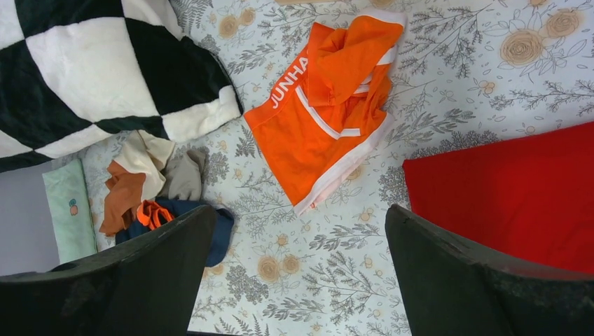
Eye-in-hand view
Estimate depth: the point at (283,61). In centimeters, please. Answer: It's 47.0 centimeters away.
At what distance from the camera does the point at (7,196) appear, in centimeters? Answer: I'd estimate 69.9 centimeters.
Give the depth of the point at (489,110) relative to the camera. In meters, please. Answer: That's 0.349 meters.
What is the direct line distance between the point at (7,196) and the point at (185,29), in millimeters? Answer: My estimate is 587 millimeters.
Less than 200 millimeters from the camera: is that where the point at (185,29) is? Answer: No
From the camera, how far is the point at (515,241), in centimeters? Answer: Looks like 31.4 centimeters.
